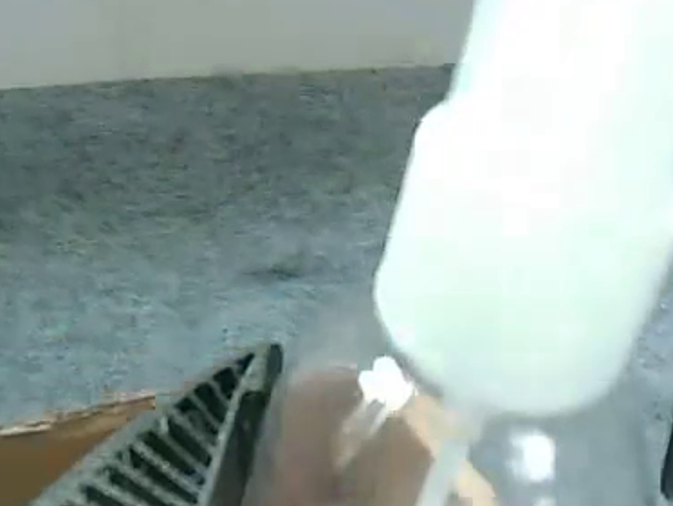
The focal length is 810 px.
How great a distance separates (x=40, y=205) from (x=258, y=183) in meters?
0.072

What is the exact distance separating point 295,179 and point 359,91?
86 mm

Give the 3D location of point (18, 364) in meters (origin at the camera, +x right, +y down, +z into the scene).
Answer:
(-0.078, 0.027, 0.204)

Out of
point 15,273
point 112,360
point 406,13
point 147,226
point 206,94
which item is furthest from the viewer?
point 406,13

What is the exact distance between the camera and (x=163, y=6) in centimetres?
32.1

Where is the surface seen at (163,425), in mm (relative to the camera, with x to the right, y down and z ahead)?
(-22, 22, 106)

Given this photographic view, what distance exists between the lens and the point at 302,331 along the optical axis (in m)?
0.229

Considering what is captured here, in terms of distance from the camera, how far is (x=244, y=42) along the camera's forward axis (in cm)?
34.5

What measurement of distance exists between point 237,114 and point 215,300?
11.3 cm

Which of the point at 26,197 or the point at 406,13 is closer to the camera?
the point at 26,197

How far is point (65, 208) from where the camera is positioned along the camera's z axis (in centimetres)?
25.7

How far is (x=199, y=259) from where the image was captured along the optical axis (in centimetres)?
24.7

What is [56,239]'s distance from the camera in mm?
244

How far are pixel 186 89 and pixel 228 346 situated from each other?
14.9 centimetres

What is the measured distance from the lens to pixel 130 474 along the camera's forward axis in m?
0.098

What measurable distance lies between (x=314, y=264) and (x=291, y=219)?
2.4 centimetres

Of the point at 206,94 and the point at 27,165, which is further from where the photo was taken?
the point at 206,94

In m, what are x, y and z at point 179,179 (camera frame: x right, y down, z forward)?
(-0.054, -0.025, 0.279)

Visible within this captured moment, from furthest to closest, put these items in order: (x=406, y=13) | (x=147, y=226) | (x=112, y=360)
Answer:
1. (x=406, y=13)
2. (x=147, y=226)
3. (x=112, y=360)

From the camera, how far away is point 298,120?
0.327 m

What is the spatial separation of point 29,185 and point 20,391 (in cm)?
9.0

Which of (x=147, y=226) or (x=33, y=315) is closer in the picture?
(x=33, y=315)

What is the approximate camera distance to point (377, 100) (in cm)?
35.3
